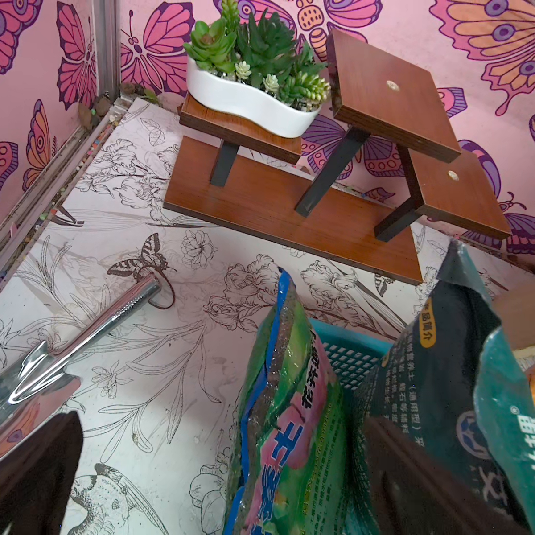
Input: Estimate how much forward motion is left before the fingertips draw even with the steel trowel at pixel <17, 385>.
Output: 15.1 centimeters
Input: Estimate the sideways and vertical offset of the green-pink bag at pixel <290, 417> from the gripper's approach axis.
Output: 4.4 centimeters to the right and 8.7 centimeters down
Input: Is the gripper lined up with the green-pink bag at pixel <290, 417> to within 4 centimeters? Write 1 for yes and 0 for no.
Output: 0
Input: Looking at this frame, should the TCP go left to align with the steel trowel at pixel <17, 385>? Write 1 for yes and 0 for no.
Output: 1
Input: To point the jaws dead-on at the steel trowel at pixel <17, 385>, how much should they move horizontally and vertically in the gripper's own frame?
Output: 20.3 centimeters to the left and 14.7 centimeters down
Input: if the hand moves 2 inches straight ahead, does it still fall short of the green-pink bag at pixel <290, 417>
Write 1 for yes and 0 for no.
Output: 1
